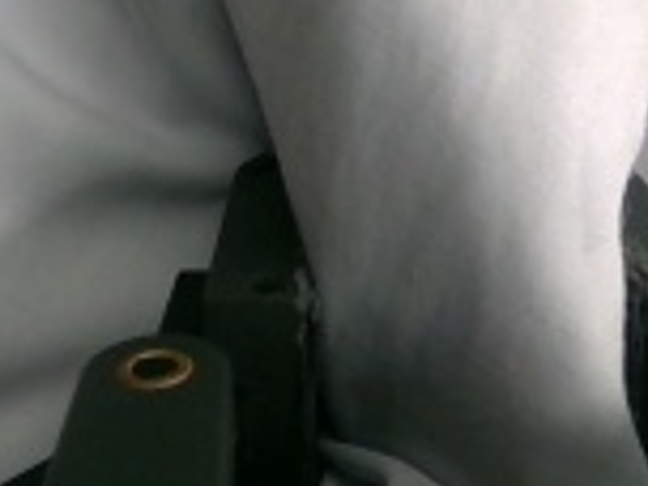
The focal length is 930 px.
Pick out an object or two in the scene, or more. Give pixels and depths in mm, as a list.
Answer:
- white cloth (471,83): 72 mm

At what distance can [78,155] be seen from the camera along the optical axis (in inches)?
3.74

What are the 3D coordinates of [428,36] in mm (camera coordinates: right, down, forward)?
(8, -16, 71)

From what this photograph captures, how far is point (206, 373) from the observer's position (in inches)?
2.76

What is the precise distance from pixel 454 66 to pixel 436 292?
0.060 ft

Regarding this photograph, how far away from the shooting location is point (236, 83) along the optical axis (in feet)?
0.30

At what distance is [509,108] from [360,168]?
1.3 centimetres

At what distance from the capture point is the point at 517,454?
7.5 cm

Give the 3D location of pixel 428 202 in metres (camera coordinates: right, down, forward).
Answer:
(0.008, -0.003, 0.074)

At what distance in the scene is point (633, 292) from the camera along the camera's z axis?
0.252 ft

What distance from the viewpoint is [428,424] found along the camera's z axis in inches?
3.14

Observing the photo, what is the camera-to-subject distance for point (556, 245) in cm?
7.2

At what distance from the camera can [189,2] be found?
0.09 metres

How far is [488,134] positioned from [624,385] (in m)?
0.02
